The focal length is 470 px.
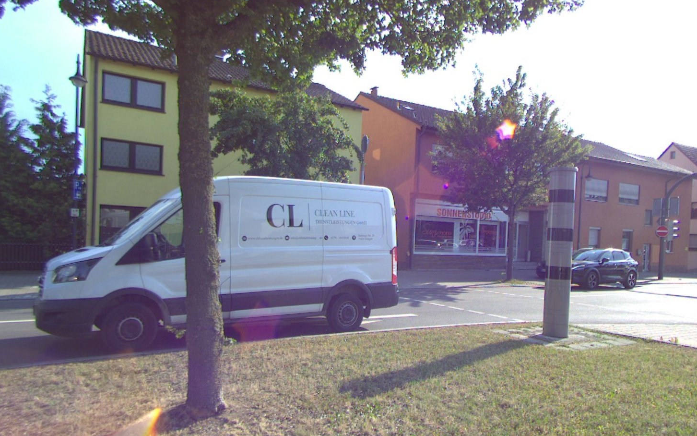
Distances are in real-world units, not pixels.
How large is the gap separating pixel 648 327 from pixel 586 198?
23397 millimetres

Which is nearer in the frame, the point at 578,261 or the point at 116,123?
the point at 116,123

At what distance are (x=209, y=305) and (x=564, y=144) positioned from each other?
62.8 feet

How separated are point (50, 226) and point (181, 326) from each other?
490 inches

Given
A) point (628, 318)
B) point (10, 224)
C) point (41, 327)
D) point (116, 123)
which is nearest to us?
point (41, 327)

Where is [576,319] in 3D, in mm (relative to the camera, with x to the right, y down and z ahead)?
(4670, 1987, 9414)

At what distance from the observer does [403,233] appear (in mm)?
8490

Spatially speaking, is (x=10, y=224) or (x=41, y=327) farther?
(x=10, y=224)

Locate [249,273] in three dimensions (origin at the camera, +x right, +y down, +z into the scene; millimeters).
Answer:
(-1436, 778, 6857)

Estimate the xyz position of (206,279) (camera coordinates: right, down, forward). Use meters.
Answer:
(-1.03, 0.43, 3.45)

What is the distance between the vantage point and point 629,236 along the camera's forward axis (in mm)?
32086

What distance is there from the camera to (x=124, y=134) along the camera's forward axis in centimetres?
1701

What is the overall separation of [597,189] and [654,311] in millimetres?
21549

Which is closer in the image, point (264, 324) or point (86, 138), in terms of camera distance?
point (264, 324)

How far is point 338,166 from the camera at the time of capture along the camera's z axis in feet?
55.9

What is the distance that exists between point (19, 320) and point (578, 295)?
1421 centimetres

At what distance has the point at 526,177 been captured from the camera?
21430 mm

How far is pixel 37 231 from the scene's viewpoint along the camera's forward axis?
15.6 m

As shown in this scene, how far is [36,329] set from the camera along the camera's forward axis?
284 inches

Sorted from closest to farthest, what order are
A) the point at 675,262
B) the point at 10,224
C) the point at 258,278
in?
the point at 258,278 → the point at 10,224 → the point at 675,262

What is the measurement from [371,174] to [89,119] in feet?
46.2

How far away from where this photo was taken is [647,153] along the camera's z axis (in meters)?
37.9

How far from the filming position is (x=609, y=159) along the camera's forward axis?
29769 mm
